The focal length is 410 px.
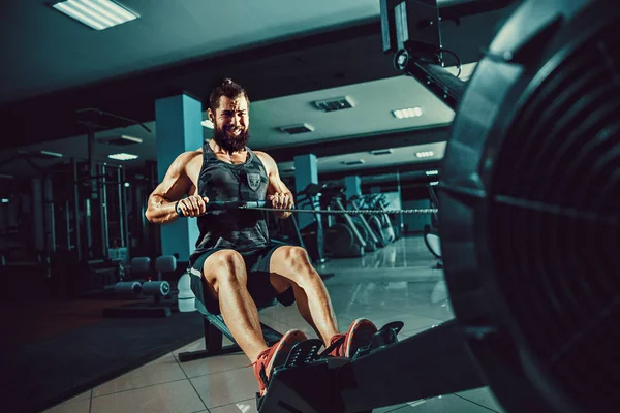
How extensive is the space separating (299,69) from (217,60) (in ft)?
2.98

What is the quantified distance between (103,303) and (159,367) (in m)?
2.97

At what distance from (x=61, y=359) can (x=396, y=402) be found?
2268 millimetres

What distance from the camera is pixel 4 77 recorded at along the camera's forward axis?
4.80 m

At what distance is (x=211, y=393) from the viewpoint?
178cm

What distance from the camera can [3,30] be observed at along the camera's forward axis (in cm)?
371

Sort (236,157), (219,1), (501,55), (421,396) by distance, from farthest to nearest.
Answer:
(219,1) > (236,157) > (421,396) > (501,55)

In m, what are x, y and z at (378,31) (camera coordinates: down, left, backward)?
(-1.70, -0.67, -4.02)

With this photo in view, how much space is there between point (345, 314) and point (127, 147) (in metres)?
7.61

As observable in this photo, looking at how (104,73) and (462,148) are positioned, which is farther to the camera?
(104,73)

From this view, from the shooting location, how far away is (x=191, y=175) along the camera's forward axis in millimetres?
1821

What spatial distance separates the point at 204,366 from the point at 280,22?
10.5 feet

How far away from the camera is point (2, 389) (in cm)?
195

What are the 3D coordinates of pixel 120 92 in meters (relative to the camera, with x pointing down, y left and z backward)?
(-1.39, 2.31, -5.06)

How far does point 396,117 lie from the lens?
7.85 meters

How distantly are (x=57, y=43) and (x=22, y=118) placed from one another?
2330 mm

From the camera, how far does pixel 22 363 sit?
238cm

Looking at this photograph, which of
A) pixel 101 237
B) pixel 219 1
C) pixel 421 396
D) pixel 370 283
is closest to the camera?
pixel 421 396

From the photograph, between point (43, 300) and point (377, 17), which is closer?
point (377, 17)

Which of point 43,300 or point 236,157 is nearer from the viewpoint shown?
point 236,157

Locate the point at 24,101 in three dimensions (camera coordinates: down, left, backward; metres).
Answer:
(-1.41, 3.83, -5.56)

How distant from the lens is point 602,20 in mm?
443

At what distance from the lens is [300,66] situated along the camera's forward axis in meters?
4.59
